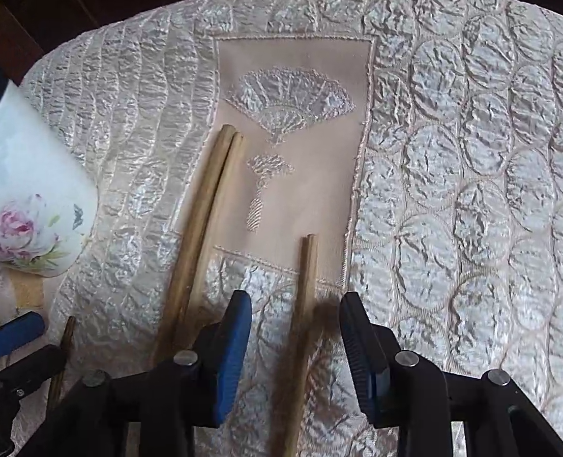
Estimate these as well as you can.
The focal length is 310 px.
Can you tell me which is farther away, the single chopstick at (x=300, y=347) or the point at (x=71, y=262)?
point at (x=71, y=262)
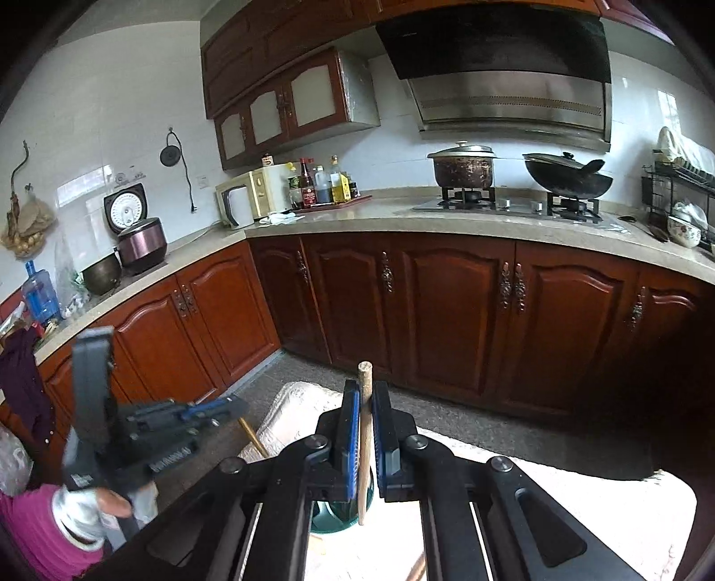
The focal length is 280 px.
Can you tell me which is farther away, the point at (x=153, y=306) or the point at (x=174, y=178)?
point at (x=174, y=178)
